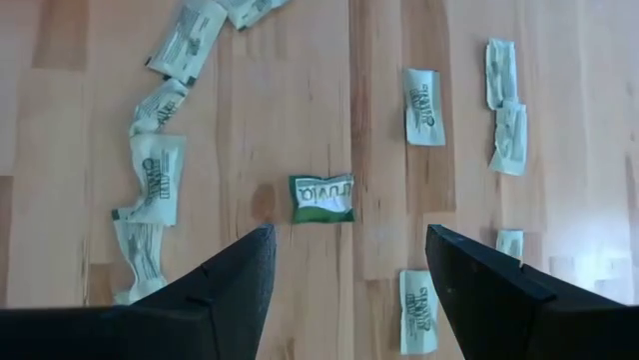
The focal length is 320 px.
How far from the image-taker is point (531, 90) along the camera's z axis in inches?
11.12

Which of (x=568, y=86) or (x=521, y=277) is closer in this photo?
(x=521, y=277)

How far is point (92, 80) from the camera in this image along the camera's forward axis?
0.698 feet

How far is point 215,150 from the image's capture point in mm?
226

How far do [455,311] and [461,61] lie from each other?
241 mm

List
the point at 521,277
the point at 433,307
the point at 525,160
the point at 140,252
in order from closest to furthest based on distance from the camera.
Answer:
the point at 521,277 < the point at 140,252 < the point at 433,307 < the point at 525,160

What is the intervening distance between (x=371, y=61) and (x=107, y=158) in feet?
0.660

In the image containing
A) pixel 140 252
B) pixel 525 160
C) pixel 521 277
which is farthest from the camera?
pixel 525 160

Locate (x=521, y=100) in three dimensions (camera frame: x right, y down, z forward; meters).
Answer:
(0.172, -0.070, 0.280)

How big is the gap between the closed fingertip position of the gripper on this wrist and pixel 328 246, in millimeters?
132

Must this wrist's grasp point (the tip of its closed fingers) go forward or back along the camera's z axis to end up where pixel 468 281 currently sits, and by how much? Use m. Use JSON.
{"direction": "back", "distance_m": 0.029}

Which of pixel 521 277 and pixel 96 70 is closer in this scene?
pixel 521 277

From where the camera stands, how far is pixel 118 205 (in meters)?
0.211

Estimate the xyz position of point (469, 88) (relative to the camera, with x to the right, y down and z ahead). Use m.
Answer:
(0.122, -0.077, 0.270)

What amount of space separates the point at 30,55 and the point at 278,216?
0.624 ft

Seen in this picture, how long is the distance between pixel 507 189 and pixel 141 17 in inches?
12.18

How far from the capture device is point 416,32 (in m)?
0.264

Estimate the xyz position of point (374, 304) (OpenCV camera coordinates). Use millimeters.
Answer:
(38, 92, 242)

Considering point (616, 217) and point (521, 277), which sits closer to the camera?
point (521, 277)

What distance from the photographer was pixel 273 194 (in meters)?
0.232

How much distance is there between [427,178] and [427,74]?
0.084m

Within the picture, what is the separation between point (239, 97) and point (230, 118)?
0.055 feet

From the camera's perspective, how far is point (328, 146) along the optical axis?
24.3 cm

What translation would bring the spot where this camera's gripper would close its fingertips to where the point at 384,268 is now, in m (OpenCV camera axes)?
(0.036, 0.048, 0.136)

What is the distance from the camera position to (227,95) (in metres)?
0.230

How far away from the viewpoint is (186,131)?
0.731 feet

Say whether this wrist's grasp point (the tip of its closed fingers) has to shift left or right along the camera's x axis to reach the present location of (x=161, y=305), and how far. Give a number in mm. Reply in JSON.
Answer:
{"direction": "left", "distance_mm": 40}
